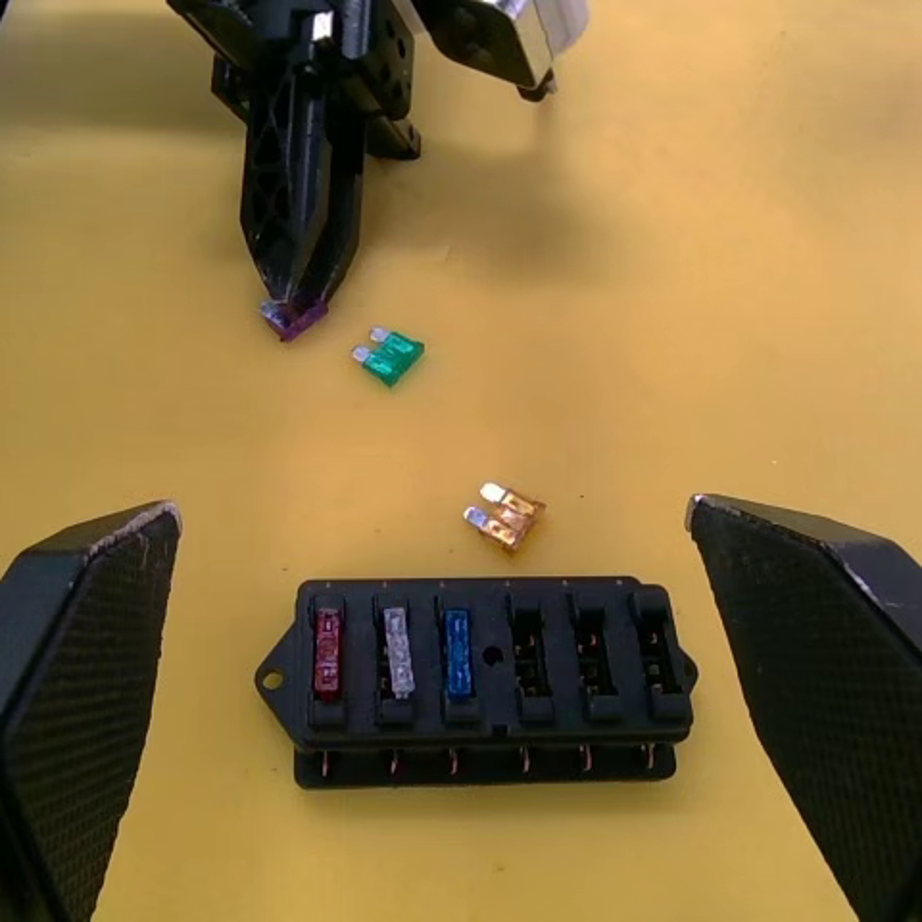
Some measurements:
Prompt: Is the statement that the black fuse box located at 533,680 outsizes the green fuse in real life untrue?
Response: No

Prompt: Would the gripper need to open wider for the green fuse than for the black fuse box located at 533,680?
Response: No

